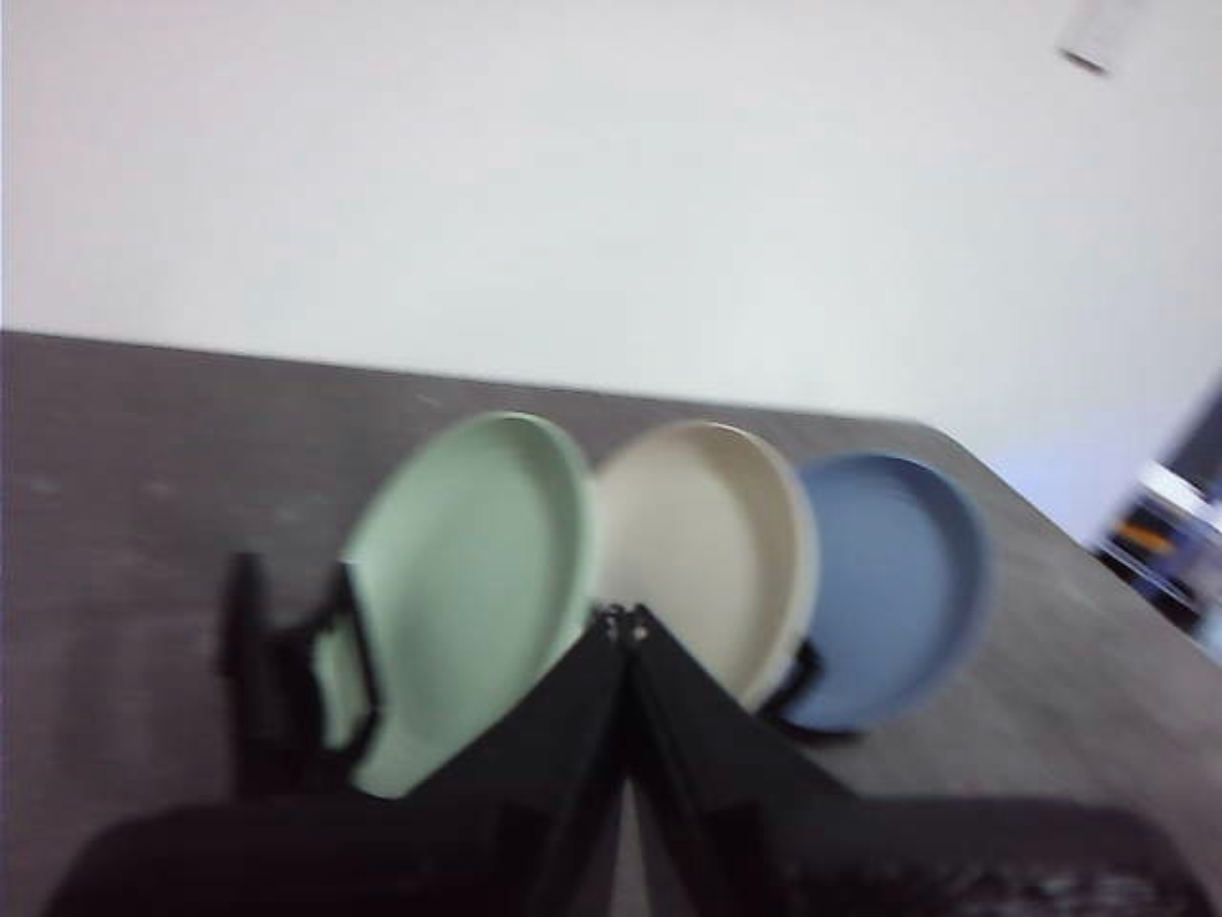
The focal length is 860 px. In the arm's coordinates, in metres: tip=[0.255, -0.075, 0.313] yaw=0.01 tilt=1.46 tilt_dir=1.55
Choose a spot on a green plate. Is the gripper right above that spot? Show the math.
Green plate: pixel (468, 595)
Going straight down, the gripper lands: below the image
Offset right in the image ≈ -0.017 m
Offset up in the image ≈ 0.275 m
Image right, in the arm's axes = (cos(yaw), sin(yaw)) = (cos(0.01), sin(0.01)) = (1.000, 0.010)
Image up, in the arm's axes = (-sin(yaw), cos(yaw)) = (-0.010, 1.000)
Move = offset right × image right + offset up × image up = -0.017 × (1.000, 0.010) + 0.275 × (-0.010, 1.000) = (-0.020, 0.275) m
Goal = tip + move = (0.255, -0.075) + (-0.020, 0.275) = (0.235, 0.200) m
Distance to move = √((-0.020)² + 0.275²) = 0.276 m
Lined up (within 0.02 m)? 0.276 ≥ 0.02, so no
